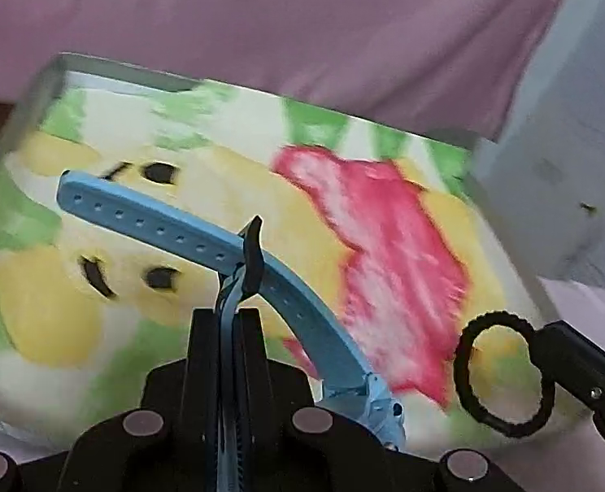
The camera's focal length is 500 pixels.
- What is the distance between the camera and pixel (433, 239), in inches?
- 14.7 in.
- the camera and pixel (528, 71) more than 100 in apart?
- No.
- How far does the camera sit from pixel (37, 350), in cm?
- 17.8 cm.
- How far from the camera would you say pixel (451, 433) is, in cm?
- 25.7 cm.
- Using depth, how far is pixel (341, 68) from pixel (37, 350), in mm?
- 936 mm.
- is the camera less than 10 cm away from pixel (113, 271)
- No.
